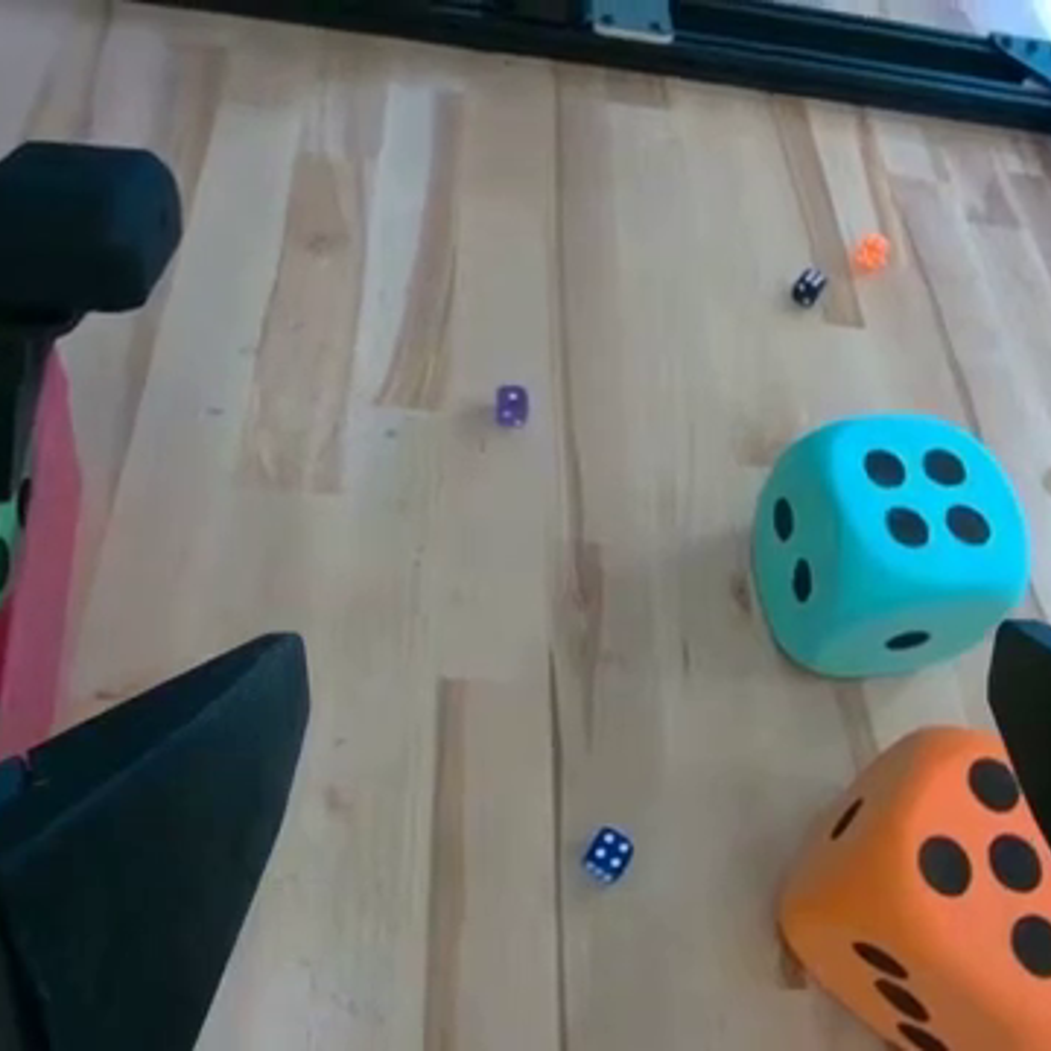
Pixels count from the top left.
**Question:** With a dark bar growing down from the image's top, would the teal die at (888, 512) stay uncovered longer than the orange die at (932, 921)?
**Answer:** no

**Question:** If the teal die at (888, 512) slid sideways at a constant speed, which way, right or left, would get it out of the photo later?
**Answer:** left

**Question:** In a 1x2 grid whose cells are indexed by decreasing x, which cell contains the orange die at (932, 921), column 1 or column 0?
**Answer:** column 0

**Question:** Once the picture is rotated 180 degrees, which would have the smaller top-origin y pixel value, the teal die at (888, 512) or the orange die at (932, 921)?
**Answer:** the orange die

